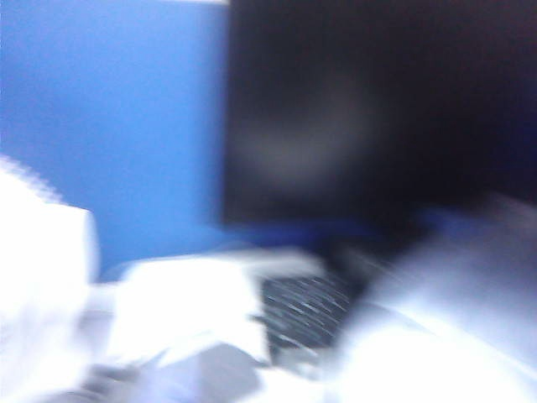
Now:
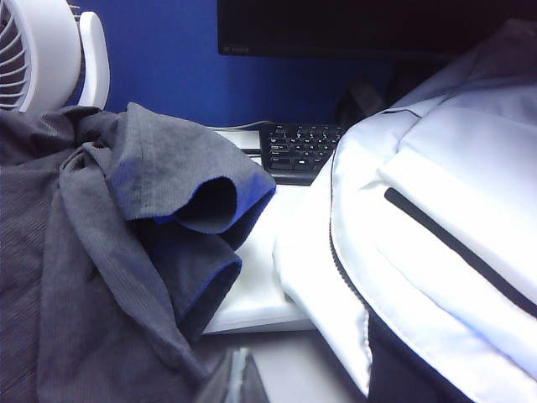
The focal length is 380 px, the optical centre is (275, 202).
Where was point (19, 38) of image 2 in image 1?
out of view
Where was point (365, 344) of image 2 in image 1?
out of view
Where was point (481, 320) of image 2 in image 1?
out of view
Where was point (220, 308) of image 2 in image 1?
out of view
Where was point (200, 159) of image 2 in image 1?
out of view
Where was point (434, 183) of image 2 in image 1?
out of view
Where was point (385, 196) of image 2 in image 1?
out of view
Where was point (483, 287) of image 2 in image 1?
out of view
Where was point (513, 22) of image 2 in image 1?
[506, 212]
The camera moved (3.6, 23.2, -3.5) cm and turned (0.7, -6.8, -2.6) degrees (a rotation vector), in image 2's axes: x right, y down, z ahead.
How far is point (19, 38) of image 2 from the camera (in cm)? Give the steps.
Same point in image 1: out of view, so can't triangulate
Depth by eye: about 35.0 cm
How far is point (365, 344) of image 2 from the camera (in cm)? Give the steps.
Same point in image 1: out of view, so can't triangulate
Depth by eye: about 22.9 cm
